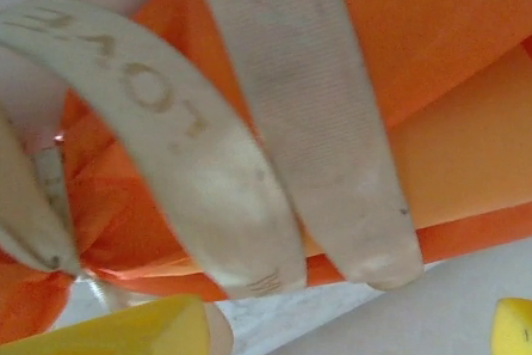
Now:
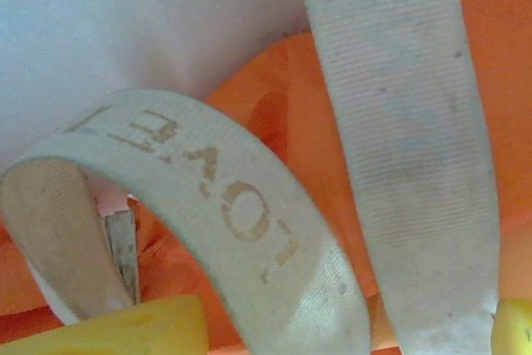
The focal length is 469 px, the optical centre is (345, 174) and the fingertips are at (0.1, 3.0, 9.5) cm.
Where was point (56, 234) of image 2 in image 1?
out of view
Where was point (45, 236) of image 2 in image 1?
out of view
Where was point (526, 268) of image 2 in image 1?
[422, 165]
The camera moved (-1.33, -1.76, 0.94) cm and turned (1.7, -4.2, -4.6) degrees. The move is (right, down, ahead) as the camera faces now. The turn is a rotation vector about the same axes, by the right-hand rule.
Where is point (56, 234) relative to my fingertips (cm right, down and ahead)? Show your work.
Match in image 1: out of view, so can't triangulate
Estimated depth ≈ 8.4 cm
Right of the camera = (x − centre x) × depth ÷ focal length = (56 − 345) × 8.4 ÷ 469 = -5.2 cm
Down from the camera = (y − centre y) × depth ÷ focal length = (234 − 174) × 8.4 ÷ 469 = 1.1 cm
Offset = (right, down, depth) − fingertips = (-5.2, 1.1, 8.4) − (0.1, 3.0, 9.5) = (-5.3, -1.9, -1.1) cm
Would the fingertips close on that exact spot? no
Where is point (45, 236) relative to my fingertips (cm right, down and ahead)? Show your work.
Match in image 1: out of view, so can't triangulate
Estimated depth ≈ 8.2 cm
Right of the camera = (x − centre x) × depth ÷ focal length = (45 − 345) × 8.2 ÷ 469 = -5.2 cm
Down from the camera = (y − centre y) × depth ÷ focal length = (236 − 174) × 8.2 ÷ 469 = 1.1 cm
Offset = (right, down, depth) − fingertips = (-5.2, 1.1, 8.2) − (0.1, 3.0, 9.5) = (-5.3, -1.9, -1.3) cm
Would the fingertips close on that exact spot? no
